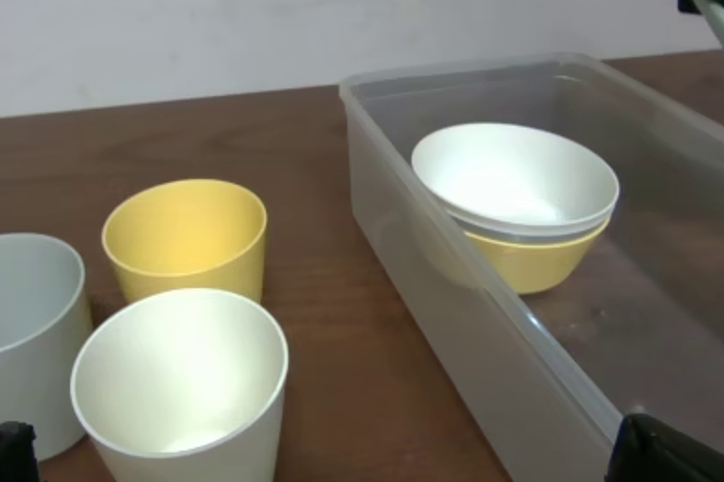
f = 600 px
If you faced the camera, which of your ears, right or left, would be nearer to the yellow cup at (187, 228)?
right
Measuring the gap starting at the gripper and ending at the yellow cup at (187, 228), which direction would the ruler point, from the camera's view, left or right?
left
